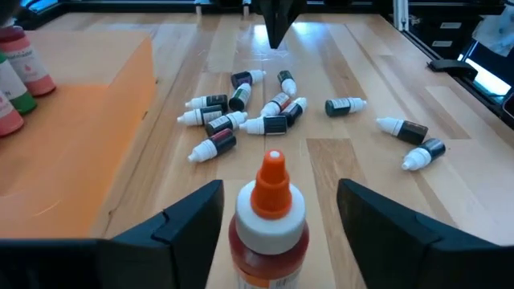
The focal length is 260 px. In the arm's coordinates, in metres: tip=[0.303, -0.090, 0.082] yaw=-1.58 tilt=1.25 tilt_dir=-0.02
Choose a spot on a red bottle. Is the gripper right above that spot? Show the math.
Red bottle: at (17, 48)
Where the gripper would land: (269, 285)
Gap right in the image ≈ -0.276 m
Gap up in the image ≈ 0.214 m
Image right, in the arm's axes = (cos(yaw), sin(yaw)) = (cos(-1.58), sin(-1.58)) = (-0.009, -1.000)
Image up, in the arm's axes = (-sin(yaw), cos(yaw)) = (1.000, -0.009)
Move = gap right × image right + gap up × image up = -0.276 × (-0.009, -1.000) + 0.214 × (1.000, -0.009) = (0.216, 0.274) m
Goal = tip + move = (0.303, -0.090) + (0.216, 0.274) = (0.519, 0.184) m
Length of the move = √(0.216² + 0.274²) = 0.349 m
Lined up (within 0.02 m)? 0.349 ≥ 0.02, so no
